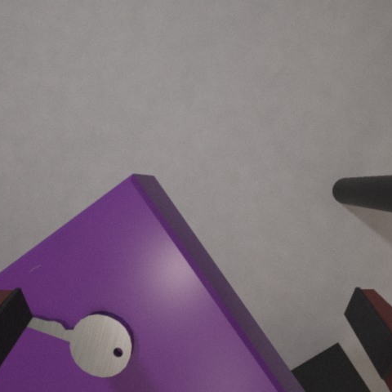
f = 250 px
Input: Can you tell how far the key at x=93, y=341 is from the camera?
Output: 10.1 centimetres
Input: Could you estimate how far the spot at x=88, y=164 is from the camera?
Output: 95.0 centimetres
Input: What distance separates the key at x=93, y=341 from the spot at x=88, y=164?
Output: 93.6 centimetres
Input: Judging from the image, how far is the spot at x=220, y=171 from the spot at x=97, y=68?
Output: 57.9 centimetres
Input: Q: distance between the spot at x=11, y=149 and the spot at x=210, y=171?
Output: 76.2 centimetres
